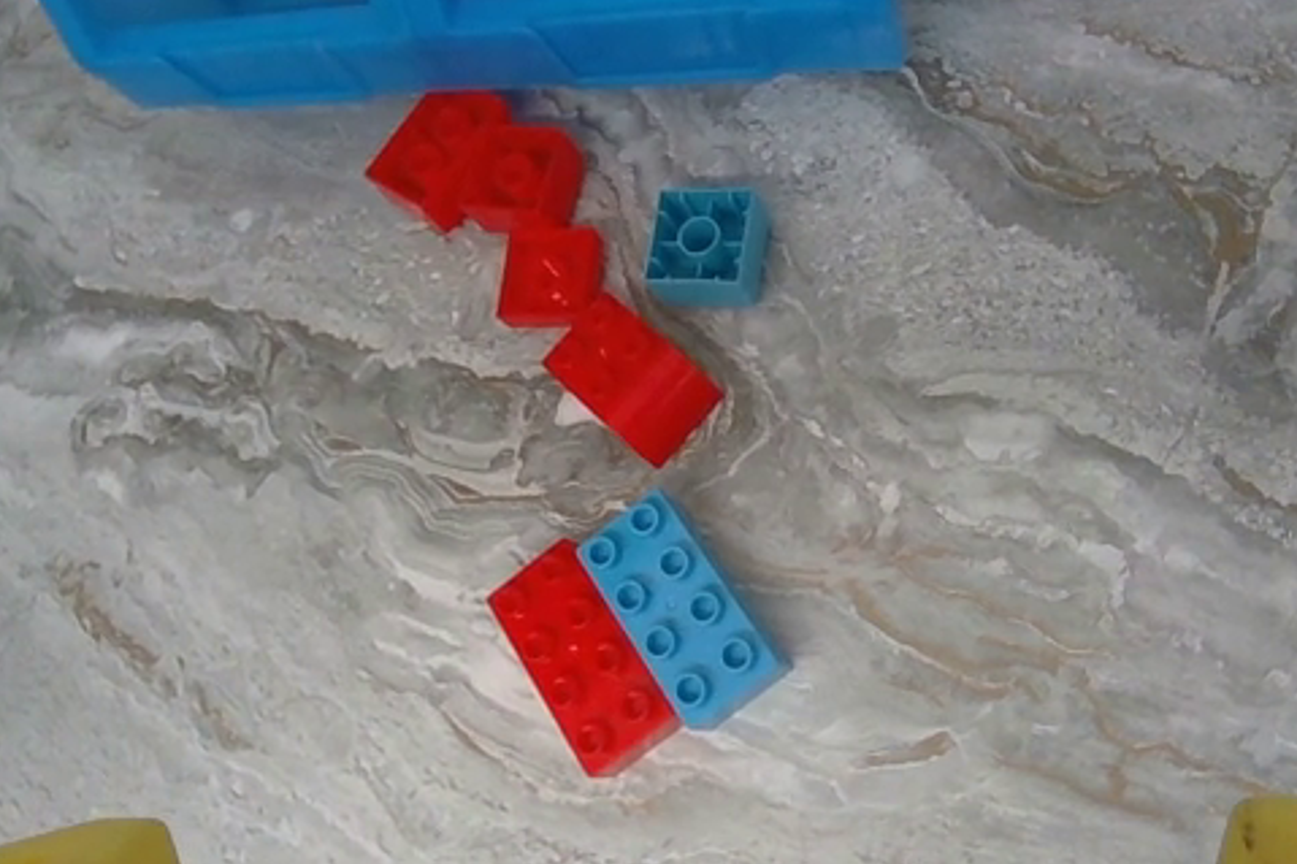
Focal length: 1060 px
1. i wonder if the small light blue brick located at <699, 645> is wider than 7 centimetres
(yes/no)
no
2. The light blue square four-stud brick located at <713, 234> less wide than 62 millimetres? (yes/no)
yes
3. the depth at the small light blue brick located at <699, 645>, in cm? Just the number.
29.5
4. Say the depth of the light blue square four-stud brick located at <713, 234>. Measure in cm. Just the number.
33.1
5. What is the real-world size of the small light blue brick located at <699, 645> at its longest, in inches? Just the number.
2.5
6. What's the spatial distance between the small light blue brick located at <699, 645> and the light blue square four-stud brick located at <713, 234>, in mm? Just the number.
128
